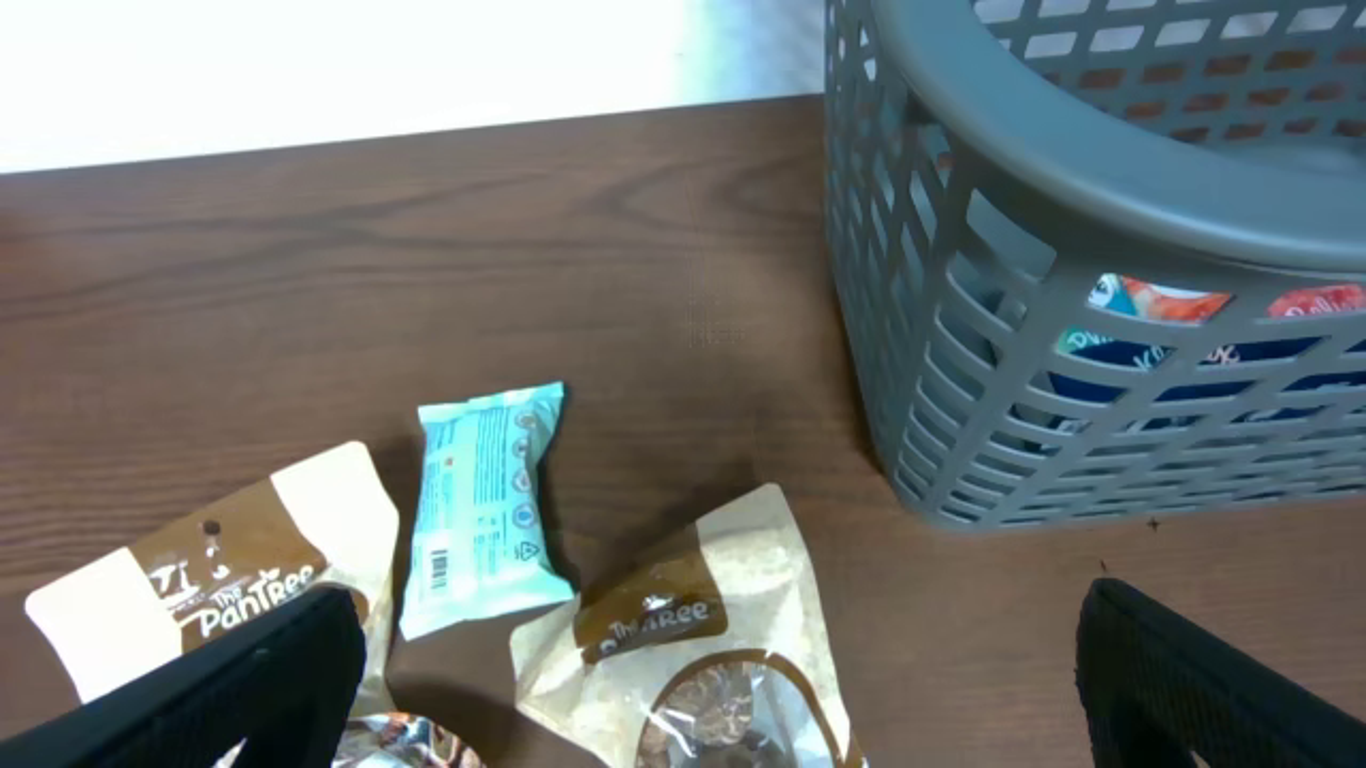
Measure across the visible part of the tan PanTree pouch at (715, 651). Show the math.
Physical size ~ 14.3 cm
Opposite edges: (517, 705), (822, 623)
Size in the image = sqrt((822 - 517)**2 + (705 - 623)**2) = 316 px
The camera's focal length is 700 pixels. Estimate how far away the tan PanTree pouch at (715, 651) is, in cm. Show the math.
Distance = focal length * physical size / size in the image = 700 * 14.3 / 316 = 31.7 cm
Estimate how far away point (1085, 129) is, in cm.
11.5
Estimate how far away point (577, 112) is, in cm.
55.5
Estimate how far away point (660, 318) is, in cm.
44.8
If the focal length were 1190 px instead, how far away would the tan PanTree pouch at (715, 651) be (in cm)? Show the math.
Distance = focal length * physical size / size in the image = 1190 * 14.3 / 316 = 53.9 cm
